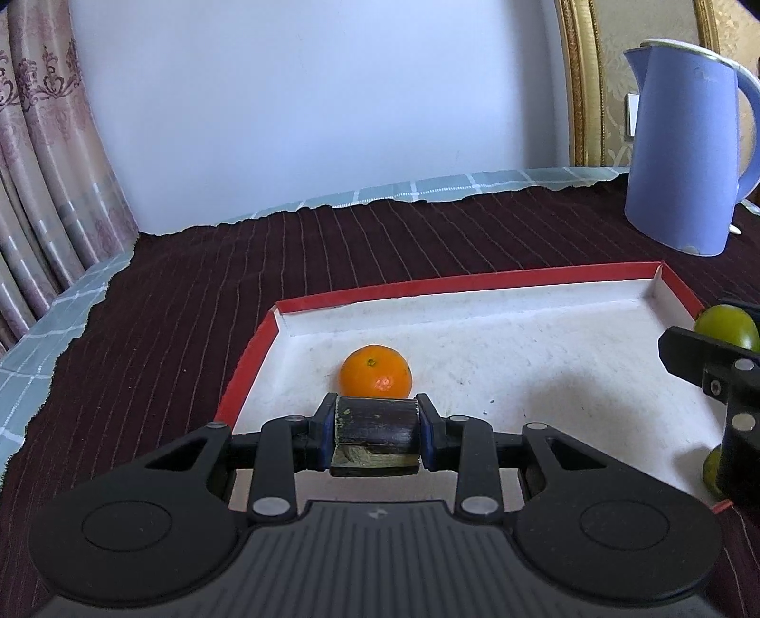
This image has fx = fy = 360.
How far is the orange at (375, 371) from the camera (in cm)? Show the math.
Physical span ~ 4.0 cm
Edge pixels: (340, 369), (410, 373)
Span in the image = sqrt((410 - 340)**2 + (373 - 369)**2) = 70 px
Distance from the camera = focal length * physical span / span in the image = 360 * 4.0 / 70 = 20.6 cm
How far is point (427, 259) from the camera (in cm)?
33.2
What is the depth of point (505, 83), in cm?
57.8
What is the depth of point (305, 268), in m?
0.363
